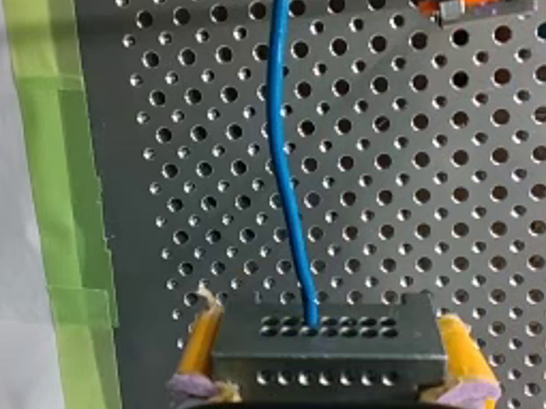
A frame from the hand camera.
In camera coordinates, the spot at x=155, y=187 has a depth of 0.380 m.
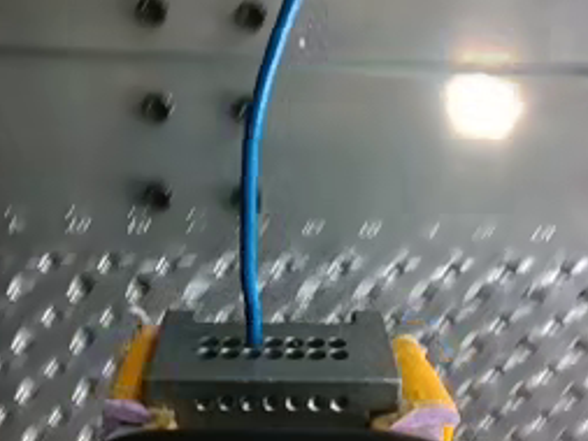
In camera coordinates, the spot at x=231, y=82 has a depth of 0.225 m.
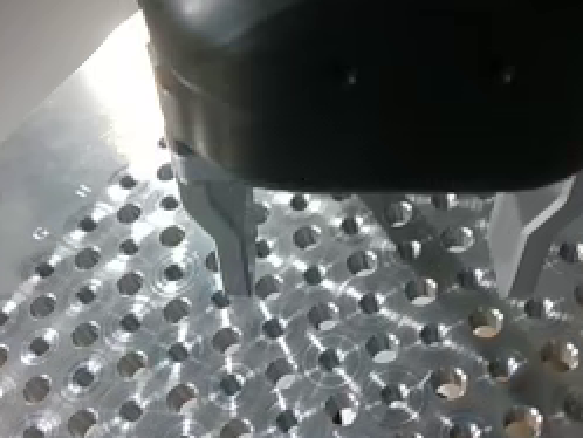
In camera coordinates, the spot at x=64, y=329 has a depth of 0.217 m.
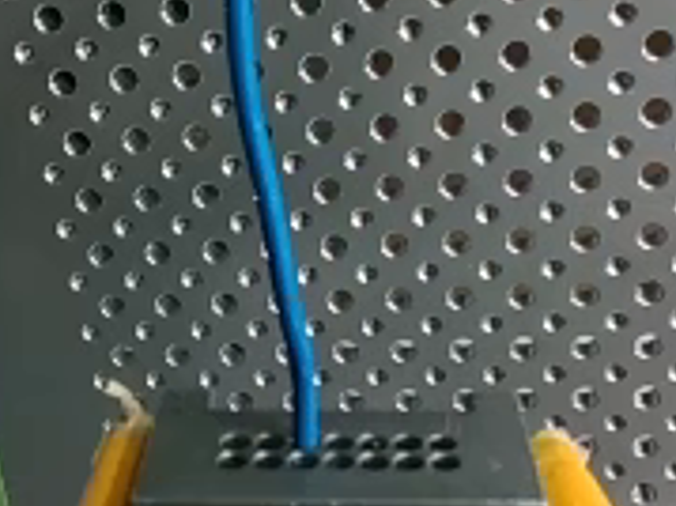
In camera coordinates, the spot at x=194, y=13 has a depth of 0.345 m.
